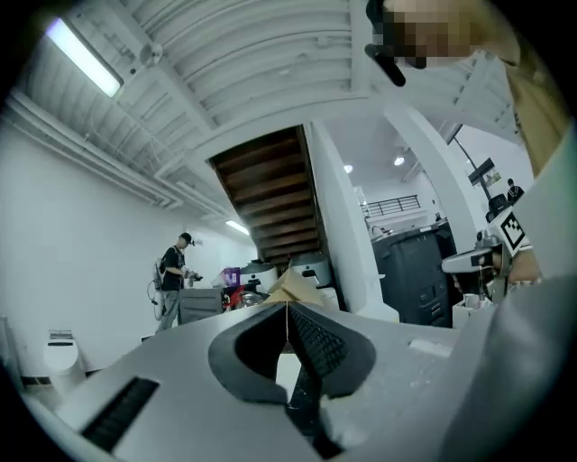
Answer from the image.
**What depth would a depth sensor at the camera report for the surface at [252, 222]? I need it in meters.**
2.44

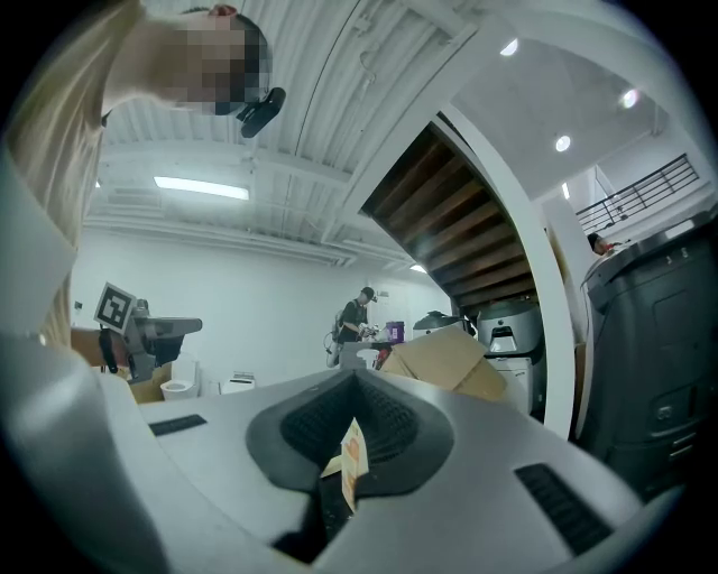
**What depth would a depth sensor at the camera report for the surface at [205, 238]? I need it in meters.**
2.31

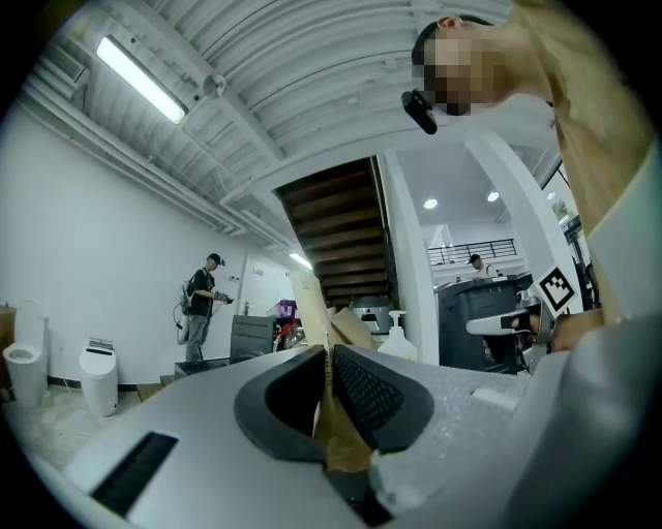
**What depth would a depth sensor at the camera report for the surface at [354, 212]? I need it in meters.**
2.09

